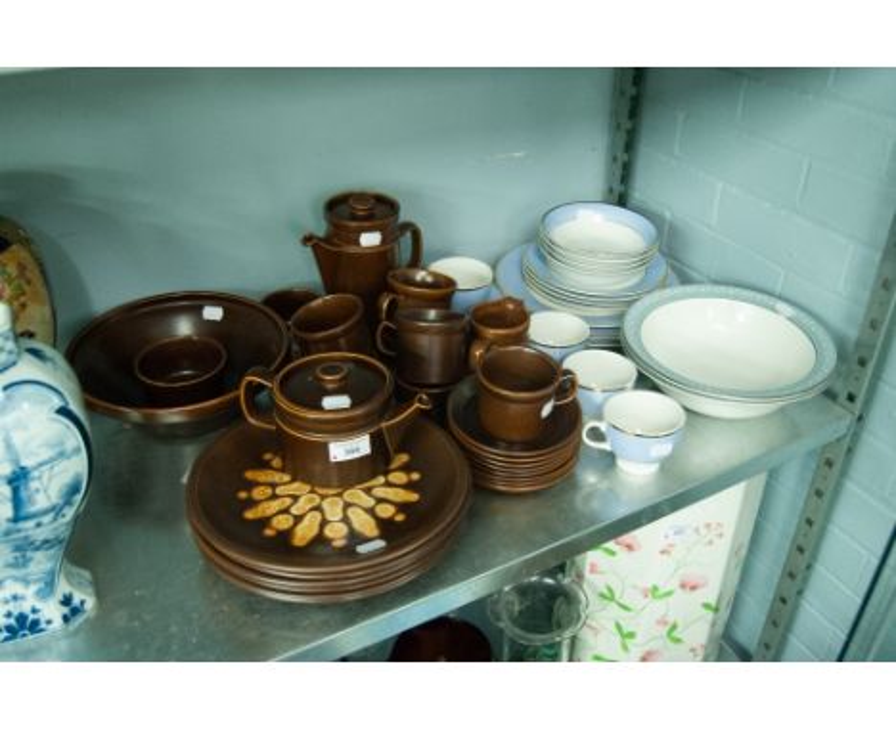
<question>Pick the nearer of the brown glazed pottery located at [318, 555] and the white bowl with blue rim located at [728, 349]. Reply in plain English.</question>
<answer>Out of the brown glazed pottery located at [318, 555] and the white bowl with blue rim located at [728, 349], closest to the camera is the brown glazed pottery.</answer>
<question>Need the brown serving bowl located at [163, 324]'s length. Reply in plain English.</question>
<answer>From one end to the other, the brown serving bowl located at [163, 324] is roughly 0.8 ft.</answer>
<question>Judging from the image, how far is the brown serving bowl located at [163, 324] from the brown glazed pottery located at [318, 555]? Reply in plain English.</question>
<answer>The estimated distance from the brown glazed pottery located at [318, 555] to the brown serving bowl located at [163, 324] is 1.3 ft.</answer>
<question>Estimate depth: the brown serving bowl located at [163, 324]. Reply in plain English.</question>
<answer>In this image, the depth of the brown serving bowl located at [163, 324] is roughly 4.7 ft.</answer>
